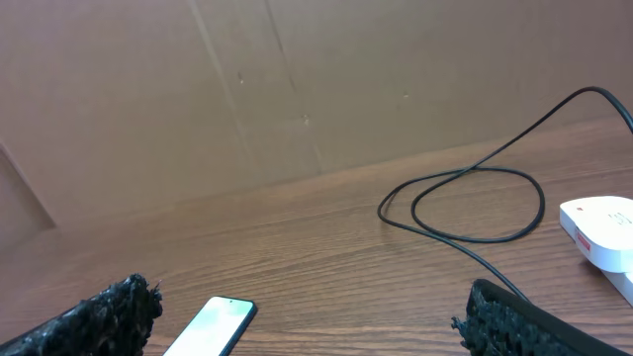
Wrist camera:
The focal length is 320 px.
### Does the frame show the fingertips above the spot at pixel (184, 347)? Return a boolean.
True

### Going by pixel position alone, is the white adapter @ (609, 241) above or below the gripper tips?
Above

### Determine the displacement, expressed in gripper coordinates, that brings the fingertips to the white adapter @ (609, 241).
0.228 m right / 0.077 m down / 0.132 m forward

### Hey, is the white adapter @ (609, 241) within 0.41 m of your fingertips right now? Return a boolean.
True

